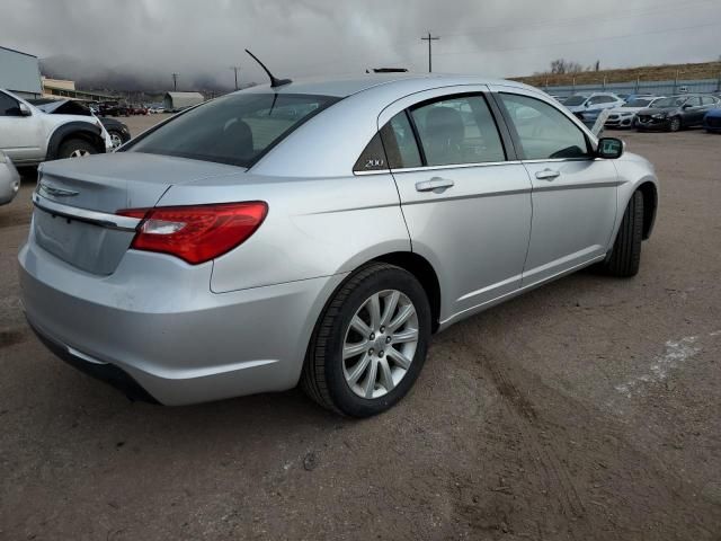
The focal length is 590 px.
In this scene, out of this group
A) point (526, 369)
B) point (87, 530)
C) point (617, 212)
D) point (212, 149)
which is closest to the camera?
point (87, 530)

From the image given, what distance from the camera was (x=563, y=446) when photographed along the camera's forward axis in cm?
257

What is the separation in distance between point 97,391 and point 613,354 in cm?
287

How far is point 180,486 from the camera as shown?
7.70 feet

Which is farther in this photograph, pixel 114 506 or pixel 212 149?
pixel 212 149

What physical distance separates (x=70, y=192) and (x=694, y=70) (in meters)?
71.9

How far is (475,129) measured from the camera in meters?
3.30

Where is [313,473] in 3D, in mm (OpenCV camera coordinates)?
(-192, 834, 2420)

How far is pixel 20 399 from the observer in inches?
117

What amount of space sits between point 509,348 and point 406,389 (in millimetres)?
936

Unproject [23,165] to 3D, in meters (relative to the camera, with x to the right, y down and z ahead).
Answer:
(-5.34, -1.67, 9.34)

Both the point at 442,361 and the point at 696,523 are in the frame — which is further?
the point at 442,361

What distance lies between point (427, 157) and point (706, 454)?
181 centimetres

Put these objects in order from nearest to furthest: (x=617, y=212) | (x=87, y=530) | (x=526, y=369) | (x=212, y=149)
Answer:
(x=87, y=530), (x=212, y=149), (x=526, y=369), (x=617, y=212)

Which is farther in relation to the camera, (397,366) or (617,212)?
(617,212)

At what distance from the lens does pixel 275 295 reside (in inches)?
89.4

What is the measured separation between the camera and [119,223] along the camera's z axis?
87.5 inches

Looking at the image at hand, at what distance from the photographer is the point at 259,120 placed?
2.90 meters

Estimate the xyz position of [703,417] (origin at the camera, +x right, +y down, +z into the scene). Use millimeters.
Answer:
(1608, 689, 2768)

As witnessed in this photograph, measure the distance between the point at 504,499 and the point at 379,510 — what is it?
484 mm

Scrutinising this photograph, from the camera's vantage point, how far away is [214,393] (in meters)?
2.31

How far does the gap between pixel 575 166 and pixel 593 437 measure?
1910mm

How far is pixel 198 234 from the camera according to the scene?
2.15 meters
